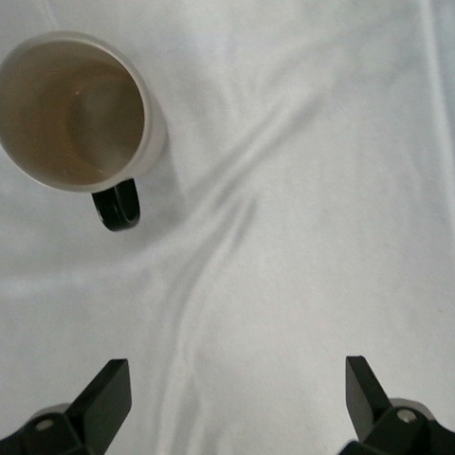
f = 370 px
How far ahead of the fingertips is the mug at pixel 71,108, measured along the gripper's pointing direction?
Around 0.146 m to go.
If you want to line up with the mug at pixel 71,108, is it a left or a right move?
I'd say left.
